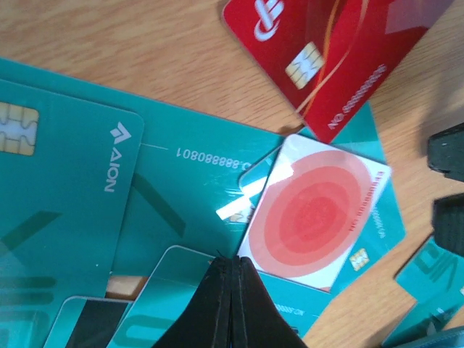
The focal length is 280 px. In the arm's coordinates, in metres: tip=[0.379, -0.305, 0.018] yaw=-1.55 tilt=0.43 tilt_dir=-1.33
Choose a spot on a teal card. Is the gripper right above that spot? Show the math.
Teal card: pixel (69, 148)
Going straight down, the gripper lands at: (226, 264)
Gap right in the picture ≈ -0.040 m
Gap up in the picture ≈ 0.047 m
Picture right, in the arm's axes = (cos(yaw), sin(yaw)) = (cos(-1.55), sin(-1.55)) = (0.021, -1.000)
Picture up, in the arm's axes = (-sin(yaw), cos(yaw)) = (1.000, 0.021)
Move = gap right × picture right + gap up × picture up = -0.040 × (0.021, -1.000) + 0.047 × (1.000, 0.021) = (0.046, 0.041) m
New position = tip + move = (0.379, -0.305) + (0.046, 0.041) = (0.425, -0.264) m
Length of the move = √(0.046² + 0.041²) = 0.062 m
Lined up (within 0.02 m)? 0.062 ≥ 0.02, so no
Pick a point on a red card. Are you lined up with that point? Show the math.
Red card: pixel (328, 52)
Going straight down, the gripper lands at: (226, 264)
Gap right in the picture ≈ 0.031 m
Gap up in the picture ≈ 0.069 m
Picture right, in the arm's axes = (cos(yaw), sin(yaw)) = (cos(-1.55), sin(-1.55)) = (0.021, -1.000)
Picture up, in the arm's axes = (-sin(yaw), cos(yaw)) = (1.000, 0.021)
Move = gap right × picture right + gap up × picture up = 0.031 × (0.021, -1.000) + 0.069 × (1.000, 0.021) = (0.070, -0.030) m
New position = tip + move = (0.379, -0.305) + (0.070, -0.030) = (0.449, -0.335) m
Length of the move = √(0.070² + (-0.030)²) = 0.076 m
Lined up (within 0.02 m)? 0.076 ≥ 0.02, so no
